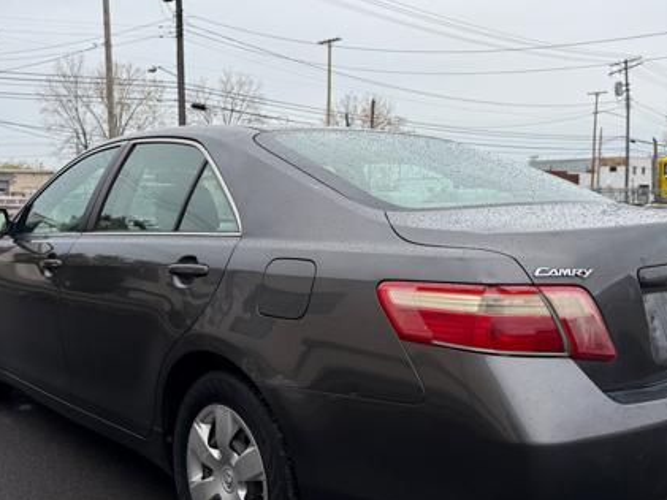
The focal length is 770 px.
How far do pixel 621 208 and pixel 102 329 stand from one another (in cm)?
210

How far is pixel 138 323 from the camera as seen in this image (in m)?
2.95

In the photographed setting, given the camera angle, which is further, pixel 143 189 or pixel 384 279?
pixel 143 189

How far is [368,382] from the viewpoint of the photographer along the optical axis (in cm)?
208

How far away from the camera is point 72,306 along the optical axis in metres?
3.43

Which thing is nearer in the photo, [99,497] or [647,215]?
[647,215]

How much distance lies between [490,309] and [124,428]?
5.95 ft

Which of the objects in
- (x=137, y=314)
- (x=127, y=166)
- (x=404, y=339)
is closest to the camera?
(x=404, y=339)

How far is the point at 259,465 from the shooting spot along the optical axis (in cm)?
242

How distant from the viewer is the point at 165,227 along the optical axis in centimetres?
306

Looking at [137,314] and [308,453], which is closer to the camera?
[308,453]

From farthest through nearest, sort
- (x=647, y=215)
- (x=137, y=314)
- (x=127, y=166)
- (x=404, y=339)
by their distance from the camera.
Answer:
(x=127, y=166) → (x=137, y=314) → (x=647, y=215) → (x=404, y=339)

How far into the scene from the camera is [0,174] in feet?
250

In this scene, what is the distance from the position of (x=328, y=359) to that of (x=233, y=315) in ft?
1.47

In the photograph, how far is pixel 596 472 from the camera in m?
1.91

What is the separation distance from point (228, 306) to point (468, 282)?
2.85ft

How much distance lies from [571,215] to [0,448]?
3122mm

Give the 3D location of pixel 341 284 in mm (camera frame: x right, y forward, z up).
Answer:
(23, 2198, -97)

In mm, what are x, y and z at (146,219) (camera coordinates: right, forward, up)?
(-773, 3214, 127)

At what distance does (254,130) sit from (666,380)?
5.65 feet

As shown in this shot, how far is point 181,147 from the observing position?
3.19 m

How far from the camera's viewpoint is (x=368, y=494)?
2.12m

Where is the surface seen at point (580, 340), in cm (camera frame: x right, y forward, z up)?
(64, 198, -24)
